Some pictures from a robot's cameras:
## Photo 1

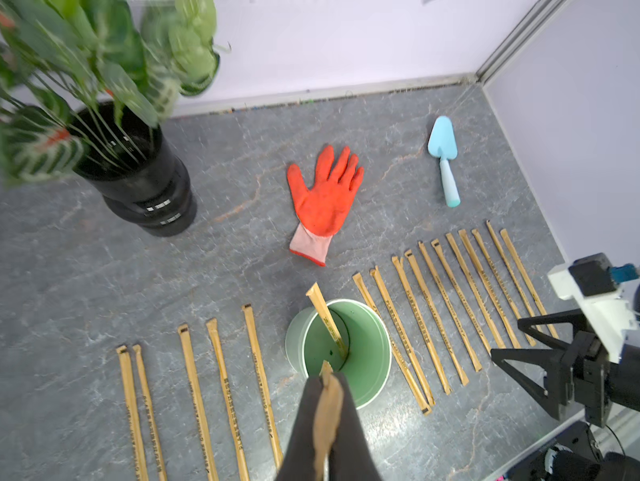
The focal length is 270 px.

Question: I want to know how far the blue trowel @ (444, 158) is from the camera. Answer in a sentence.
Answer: From the lens, the blue trowel @ (444, 158) is about 58.4 centimeters away.

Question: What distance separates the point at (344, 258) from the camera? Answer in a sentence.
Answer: The range from the camera to the point at (344, 258) is 48.8 centimeters.

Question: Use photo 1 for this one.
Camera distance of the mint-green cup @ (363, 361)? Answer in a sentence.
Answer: The camera is separated from the mint-green cup @ (363, 361) by 36.9 centimeters.

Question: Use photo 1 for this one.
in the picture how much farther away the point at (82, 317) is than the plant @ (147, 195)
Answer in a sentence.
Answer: The front-to-back separation from the plant @ (147, 195) back to the point at (82, 317) is 6.8 centimeters.

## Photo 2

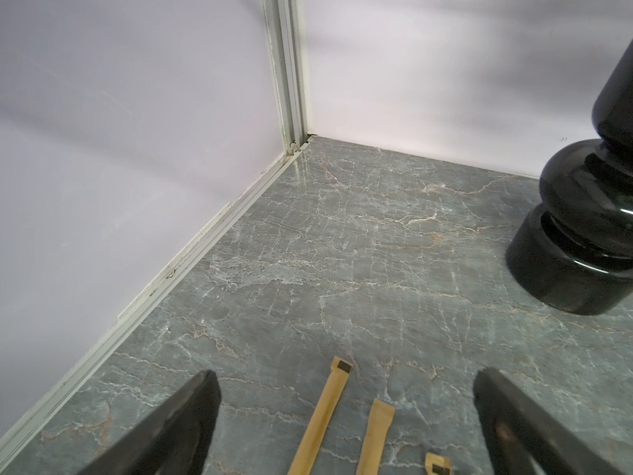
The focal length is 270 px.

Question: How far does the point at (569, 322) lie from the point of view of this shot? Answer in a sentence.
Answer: The range from the camera to the point at (569, 322) is 20.5 centimeters.

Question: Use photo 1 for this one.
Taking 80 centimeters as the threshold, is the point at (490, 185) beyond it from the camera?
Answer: no

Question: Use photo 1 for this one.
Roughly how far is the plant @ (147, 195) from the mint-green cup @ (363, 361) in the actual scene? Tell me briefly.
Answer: Straight-line distance, the plant @ (147, 195) to the mint-green cup @ (363, 361): 33.3 centimeters.

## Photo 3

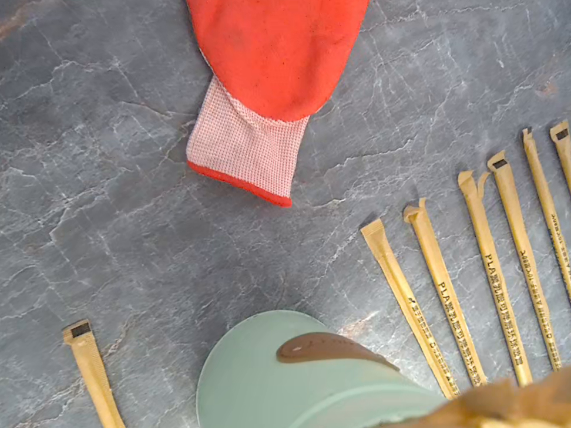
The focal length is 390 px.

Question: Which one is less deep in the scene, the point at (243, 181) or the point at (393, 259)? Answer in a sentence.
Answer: In the depth comparison of the point at (243, 181) and the point at (393, 259), the closer one is the point at (243, 181).

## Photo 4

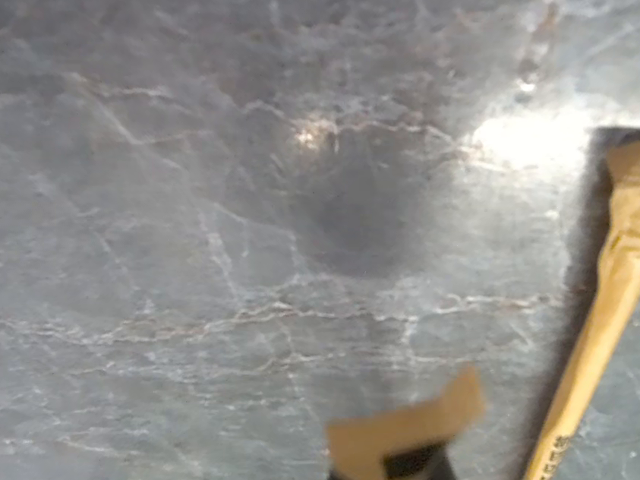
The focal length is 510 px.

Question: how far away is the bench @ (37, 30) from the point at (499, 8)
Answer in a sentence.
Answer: Measured point to point, the point at (499, 8) and the bench @ (37, 30) are 7.0 centimeters apart.

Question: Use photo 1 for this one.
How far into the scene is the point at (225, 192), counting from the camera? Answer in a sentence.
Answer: The point at (225, 192) is at a depth of 47.0 centimeters.

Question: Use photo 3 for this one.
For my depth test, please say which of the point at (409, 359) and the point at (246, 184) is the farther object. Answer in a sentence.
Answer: Comparing the point at (409, 359) with the point at (246, 184), the object at greater depth is the point at (409, 359).

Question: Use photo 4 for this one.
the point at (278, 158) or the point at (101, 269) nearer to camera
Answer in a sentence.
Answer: The nearer to the camera, of the point at (278, 158) and the point at (101, 269), is the point at (278, 158).

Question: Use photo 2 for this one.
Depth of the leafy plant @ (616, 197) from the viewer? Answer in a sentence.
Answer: The distance between the lens and the leafy plant @ (616, 197) is 15.2 centimeters.

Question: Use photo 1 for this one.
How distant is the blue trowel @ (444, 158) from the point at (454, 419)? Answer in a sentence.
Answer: Between the point at (454, 419) and the blue trowel @ (444, 158), the distance is 46.7 centimeters.

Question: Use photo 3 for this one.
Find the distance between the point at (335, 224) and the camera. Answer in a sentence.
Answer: The point at (335, 224) has a depth from the camera of 27.1 centimeters.

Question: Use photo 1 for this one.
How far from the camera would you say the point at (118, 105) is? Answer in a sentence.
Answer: The camera's distance to the point at (118, 105) comes out to 24.0 centimeters.

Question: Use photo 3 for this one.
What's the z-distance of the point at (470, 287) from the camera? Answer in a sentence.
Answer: Measured from the camera, the point at (470, 287) is 29.9 centimeters away.

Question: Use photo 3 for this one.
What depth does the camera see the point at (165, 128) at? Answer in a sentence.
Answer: The depth of the point at (165, 128) is 24.4 centimeters.

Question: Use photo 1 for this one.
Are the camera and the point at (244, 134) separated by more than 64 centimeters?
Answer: no

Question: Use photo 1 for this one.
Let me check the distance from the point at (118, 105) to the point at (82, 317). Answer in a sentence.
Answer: Measured in 3D, the distance from the point at (118, 105) to the point at (82, 317) is 29.7 centimeters.

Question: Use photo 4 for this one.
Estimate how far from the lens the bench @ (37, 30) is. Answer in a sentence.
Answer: The distance between the lens and the bench @ (37, 30) is 8.1 centimeters.

